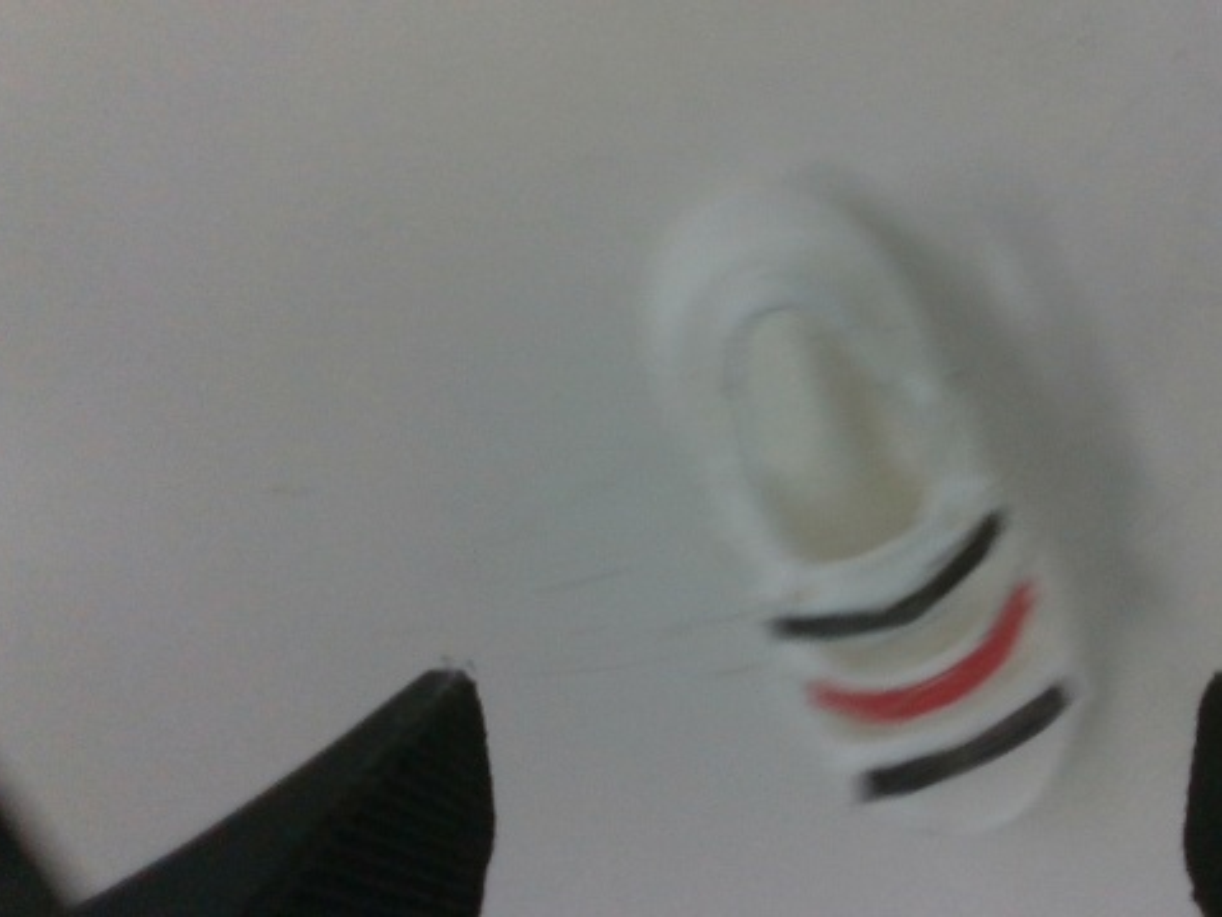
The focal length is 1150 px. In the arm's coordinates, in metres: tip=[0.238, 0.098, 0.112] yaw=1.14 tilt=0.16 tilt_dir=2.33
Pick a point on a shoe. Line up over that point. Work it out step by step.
Shoe: at (935, 689)
Where the gripper would land: (780, 503)
Offset right in the image ≈ 0.027 m
Offset up in the image ≈ -0.030 m
Image right, in the arm's axes = (cos(yaw), sin(yaw)) = (cos(1.14), sin(1.14)) = (0.418, 0.909)
Image up, in the arm's axes = (-sin(yaw), cos(yaw)) = (-0.909, 0.418)
Move = offset right × image right + offset up × image up = 0.027 × (0.418, 0.909) + (-0.030) × (-0.909, 0.418) = (0.039, 0.012) m
Target = tip + move = (0.238, 0.098) + (0.039, 0.012) = (0.277, 0.110) m
Distance to move = √(0.039² + 0.012²) = 0.041 m
Lined up already (within 0.02 m)? 0.041 ≥ 0.02, so no
